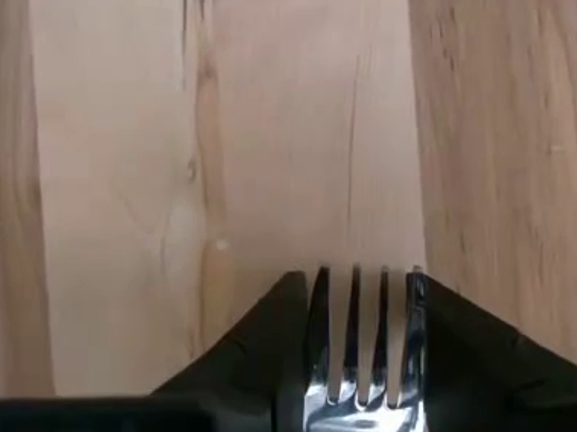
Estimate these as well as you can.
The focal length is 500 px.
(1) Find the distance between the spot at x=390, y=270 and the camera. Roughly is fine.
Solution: about 4 in
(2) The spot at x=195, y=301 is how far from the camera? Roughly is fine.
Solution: about 5 in
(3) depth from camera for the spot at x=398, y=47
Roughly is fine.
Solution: about 4 in
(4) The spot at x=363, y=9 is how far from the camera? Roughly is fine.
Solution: about 4 in
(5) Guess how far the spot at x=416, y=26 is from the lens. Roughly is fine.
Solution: about 4 in
